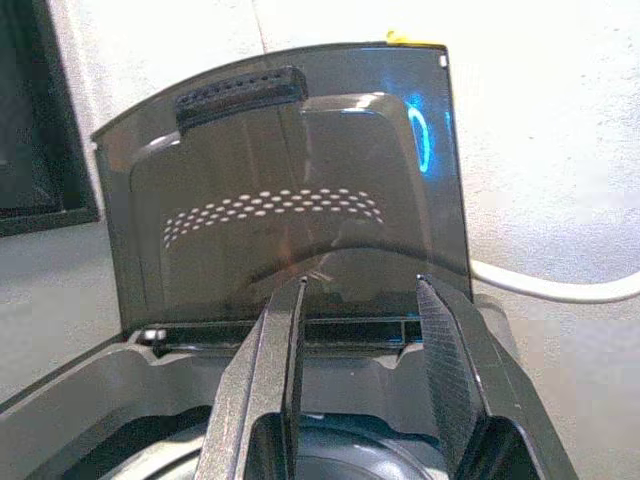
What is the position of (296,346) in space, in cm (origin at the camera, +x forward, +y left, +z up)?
(8.0, 0.5, -2.2)

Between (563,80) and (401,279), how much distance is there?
0.356 meters

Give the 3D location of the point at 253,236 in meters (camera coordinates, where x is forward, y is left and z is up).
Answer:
(0.484, 0.081, -0.001)

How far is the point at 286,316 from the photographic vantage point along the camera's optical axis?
0.286ft

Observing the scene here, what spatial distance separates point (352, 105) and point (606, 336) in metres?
0.470

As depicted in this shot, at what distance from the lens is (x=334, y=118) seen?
0.421 metres

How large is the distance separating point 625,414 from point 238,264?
57.1 cm

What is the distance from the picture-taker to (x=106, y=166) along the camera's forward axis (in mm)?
530

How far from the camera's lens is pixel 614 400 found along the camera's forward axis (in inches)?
21.85

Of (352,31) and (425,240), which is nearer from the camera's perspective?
(425,240)

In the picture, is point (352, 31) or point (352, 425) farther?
point (352, 31)

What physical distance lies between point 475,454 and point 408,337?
0.340 m

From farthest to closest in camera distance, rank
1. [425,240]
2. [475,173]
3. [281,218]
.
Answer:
[475,173] > [281,218] > [425,240]

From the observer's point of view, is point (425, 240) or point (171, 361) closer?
point (425, 240)

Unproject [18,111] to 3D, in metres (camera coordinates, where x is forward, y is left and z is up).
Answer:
(0.660, 0.501, 0.206)

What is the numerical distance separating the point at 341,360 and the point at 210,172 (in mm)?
268

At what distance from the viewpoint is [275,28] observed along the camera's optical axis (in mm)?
607

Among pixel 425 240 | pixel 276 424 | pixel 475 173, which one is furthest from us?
pixel 475 173

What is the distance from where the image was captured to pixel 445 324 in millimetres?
88

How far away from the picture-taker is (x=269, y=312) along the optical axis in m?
0.089

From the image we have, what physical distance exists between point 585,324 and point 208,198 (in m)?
0.534

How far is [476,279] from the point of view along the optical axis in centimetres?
40.3

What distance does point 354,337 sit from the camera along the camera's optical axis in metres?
0.427
